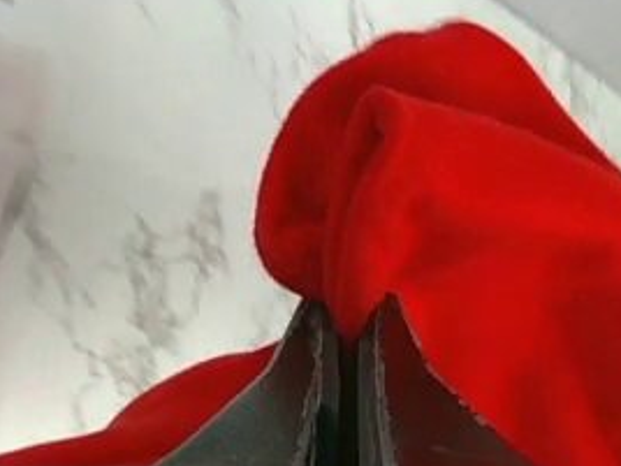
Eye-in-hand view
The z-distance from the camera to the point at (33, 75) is 44.6 centimeters.
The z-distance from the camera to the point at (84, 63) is 46.3 centimeters.
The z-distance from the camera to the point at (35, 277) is 44.8 centimeters.
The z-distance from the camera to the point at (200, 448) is 8.4 centimeters.
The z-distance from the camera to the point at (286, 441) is 8.5 centimeters.
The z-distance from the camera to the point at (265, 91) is 53.7 centimeters.
